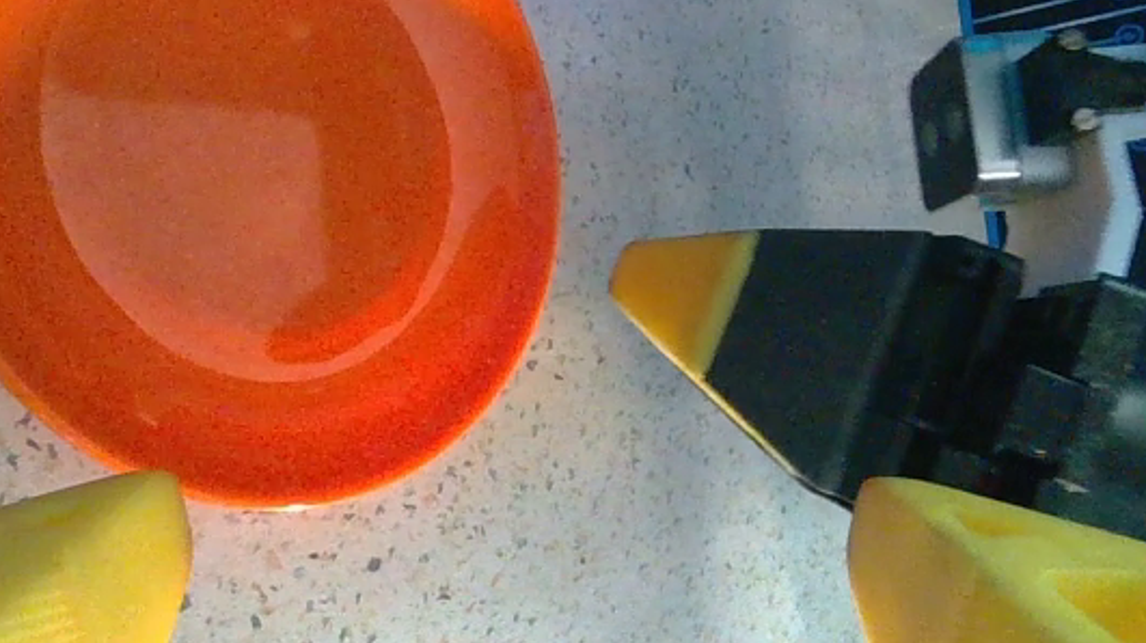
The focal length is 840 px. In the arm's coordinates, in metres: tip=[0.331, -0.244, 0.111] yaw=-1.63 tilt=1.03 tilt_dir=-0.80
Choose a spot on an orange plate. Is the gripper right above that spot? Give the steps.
Orange plate: pixel (227, 130)
Where the gripper would land: (168, 471)
Offset right in the picture ≈ 0.012 m
Offset up in the picture ≈ 0.068 m
Picture right, in the arm's axes = (cos(yaw), sin(yaw)) = (cos(-1.63), sin(-1.63)) = (-0.059, -0.998)
Picture up, in the arm's axes = (-sin(yaw), cos(yaw)) = (0.998, -0.059)
Move = offset right × picture right + offset up × picture up = 0.012 × (-0.059, -0.998) + 0.068 × (0.998, -0.059) = (0.067, -0.016) m
New position = tip + move = (0.331, -0.244) + (0.067, -0.016) = (0.398, -0.260) m
Length of the move = √(0.067² + (-0.016)²) = 0.069 m
Lined up (within 0.02 m)? 0.069 ≥ 0.02, so no
